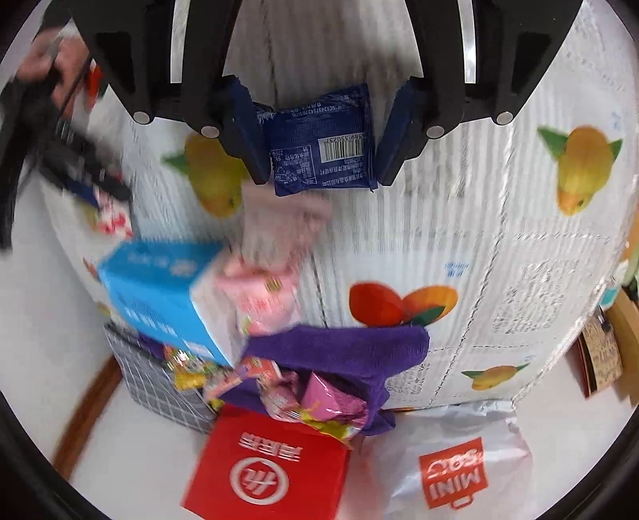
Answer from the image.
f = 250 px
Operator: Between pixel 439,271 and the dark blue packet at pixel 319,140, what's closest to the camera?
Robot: The dark blue packet at pixel 319,140.
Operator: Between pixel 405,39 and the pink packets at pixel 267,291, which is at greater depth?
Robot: The pink packets at pixel 267,291.
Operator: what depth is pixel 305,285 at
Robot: Around 18.2 cm.
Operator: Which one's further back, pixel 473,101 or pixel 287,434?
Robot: Pixel 287,434.
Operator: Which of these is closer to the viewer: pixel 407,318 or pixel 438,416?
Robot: Pixel 407,318.
